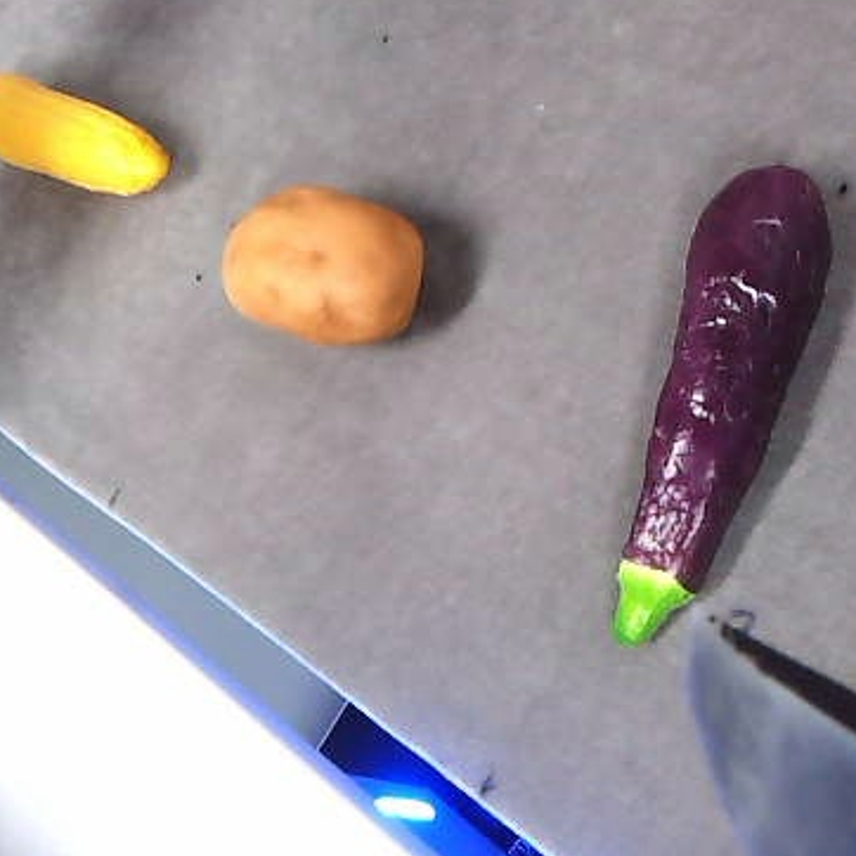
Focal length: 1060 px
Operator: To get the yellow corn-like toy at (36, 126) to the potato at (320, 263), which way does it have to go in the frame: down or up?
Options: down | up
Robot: down
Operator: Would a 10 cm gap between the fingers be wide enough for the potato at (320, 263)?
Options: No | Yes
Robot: Yes
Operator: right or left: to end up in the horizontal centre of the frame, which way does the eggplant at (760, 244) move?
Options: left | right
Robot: left
